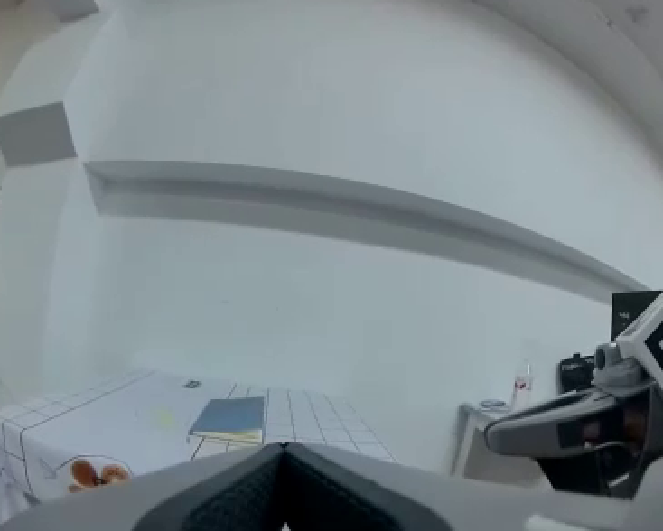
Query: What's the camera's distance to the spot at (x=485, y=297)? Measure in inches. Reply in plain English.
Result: Along the camera's viewing axis, the spot at (x=485, y=297) is 45.0 inches out.
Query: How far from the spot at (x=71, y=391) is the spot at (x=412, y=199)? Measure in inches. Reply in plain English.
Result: The actual distance between the spot at (x=412, y=199) and the spot at (x=71, y=391) is close to 48.0 inches.
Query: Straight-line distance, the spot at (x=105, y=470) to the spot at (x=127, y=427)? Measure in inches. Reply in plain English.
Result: The real-world distance between the spot at (x=105, y=470) and the spot at (x=127, y=427) is approximately 5.5 inches.
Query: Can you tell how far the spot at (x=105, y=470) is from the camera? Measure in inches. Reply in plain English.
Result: Looking through the camera, the spot at (x=105, y=470) is about 9.7 inches away.
